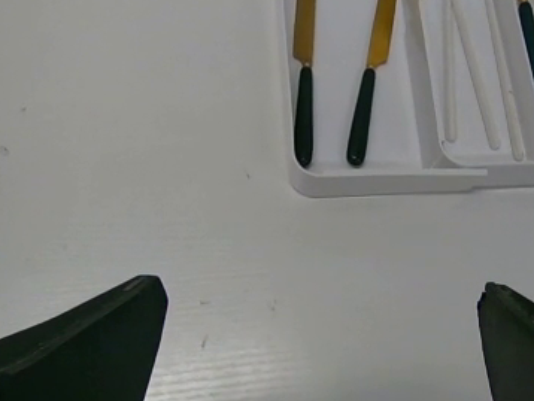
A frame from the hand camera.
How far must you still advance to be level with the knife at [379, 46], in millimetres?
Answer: Approx. 321 millimetres.
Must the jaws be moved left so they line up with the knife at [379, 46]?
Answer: No.
